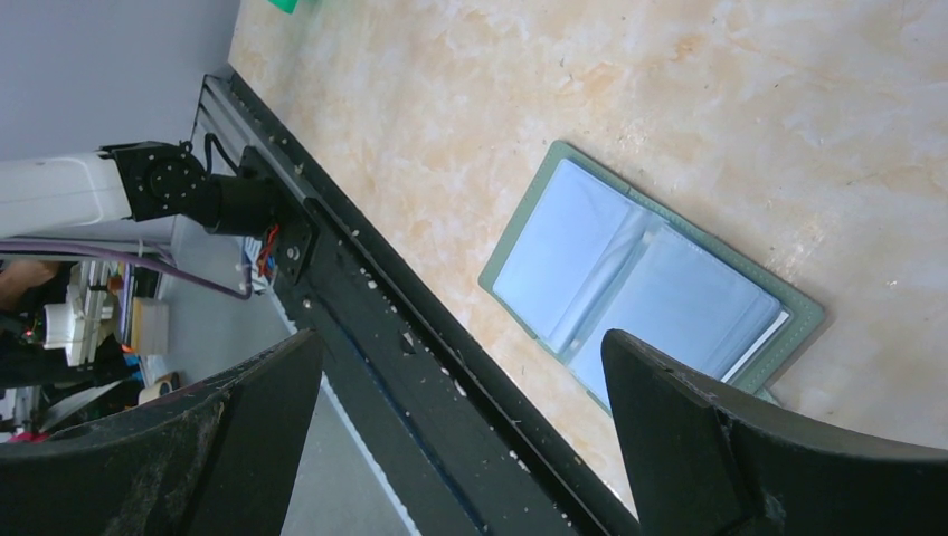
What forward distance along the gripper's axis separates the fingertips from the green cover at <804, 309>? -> ~1.3 inches
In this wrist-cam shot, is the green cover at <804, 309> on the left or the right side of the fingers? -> right
